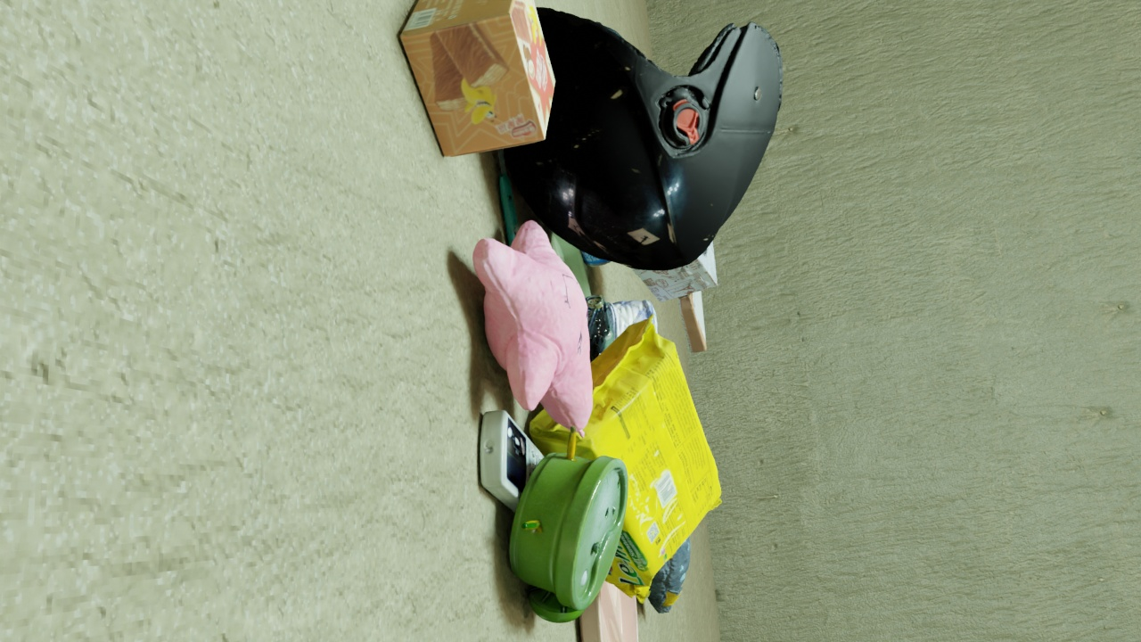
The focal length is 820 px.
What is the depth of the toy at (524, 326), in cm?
65.8
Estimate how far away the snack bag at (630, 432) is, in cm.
77.3
